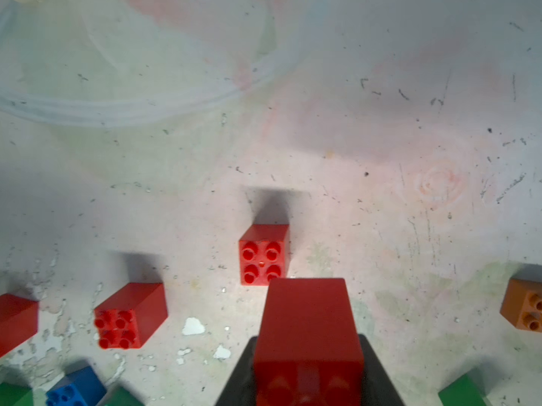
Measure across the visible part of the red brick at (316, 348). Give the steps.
Actual span ≈ 3.0 cm
Endpoints: (255, 348), (361, 348)
Span in pixels = 361 - 255 = 106 px
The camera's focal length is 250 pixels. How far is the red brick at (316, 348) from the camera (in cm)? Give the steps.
Distance = focal length × actual span / span in pixels = 250 × 3.0 / 106 = 7.1 cm
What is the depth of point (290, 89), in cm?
19.4
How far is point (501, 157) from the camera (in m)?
0.195
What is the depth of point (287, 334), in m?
0.076
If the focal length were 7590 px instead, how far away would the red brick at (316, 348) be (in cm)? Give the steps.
Distance = focal length × actual span / span in pixels = 7590 × 3.0 / 106 = 214.8 cm
